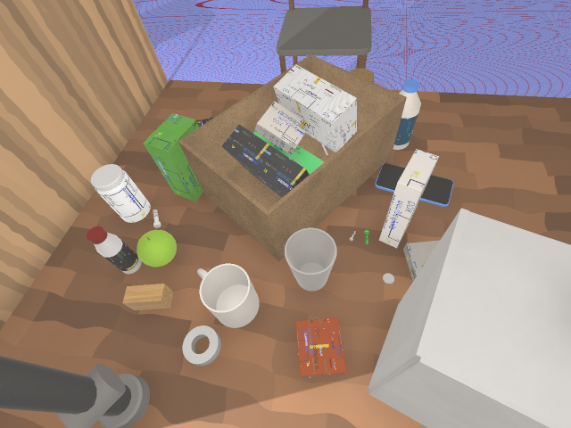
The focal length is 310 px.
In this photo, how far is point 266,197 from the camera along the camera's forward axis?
0.726 meters

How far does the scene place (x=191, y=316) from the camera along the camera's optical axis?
58.8cm

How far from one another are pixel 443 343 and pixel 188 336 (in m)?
0.437

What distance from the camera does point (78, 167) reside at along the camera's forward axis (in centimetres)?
75.6

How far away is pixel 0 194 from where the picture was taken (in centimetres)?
59.3

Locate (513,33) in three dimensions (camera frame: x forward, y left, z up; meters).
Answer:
(2.160, -1.571, 1.245)

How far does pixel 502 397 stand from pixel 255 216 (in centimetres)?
40.5

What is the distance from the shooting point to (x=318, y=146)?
0.803 meters

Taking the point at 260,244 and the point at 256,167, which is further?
the point at 260,244

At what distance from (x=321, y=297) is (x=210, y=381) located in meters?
0.238

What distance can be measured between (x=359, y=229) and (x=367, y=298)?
14.8 cm

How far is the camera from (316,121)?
2.092ft

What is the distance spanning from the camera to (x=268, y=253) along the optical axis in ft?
2.125

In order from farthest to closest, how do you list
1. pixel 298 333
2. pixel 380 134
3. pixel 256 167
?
1. pixel 380 134
2. pixel 256 167
3. pixel 298 333

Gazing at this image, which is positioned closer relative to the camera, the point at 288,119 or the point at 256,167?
the point at 256,167

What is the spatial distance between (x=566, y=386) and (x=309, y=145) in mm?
670

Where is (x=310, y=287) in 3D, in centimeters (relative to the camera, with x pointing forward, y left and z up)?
(57.0, -4.6, -13.4)

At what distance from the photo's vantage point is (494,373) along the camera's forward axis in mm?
233

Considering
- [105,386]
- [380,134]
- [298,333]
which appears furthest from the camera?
[380,134]

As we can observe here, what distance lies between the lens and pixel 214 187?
635 millimetres

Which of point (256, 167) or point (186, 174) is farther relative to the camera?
point (186, 174)

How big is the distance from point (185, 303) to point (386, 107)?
575mm

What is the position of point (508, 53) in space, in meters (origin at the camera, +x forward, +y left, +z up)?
(2.035, -1.451, 1.040)
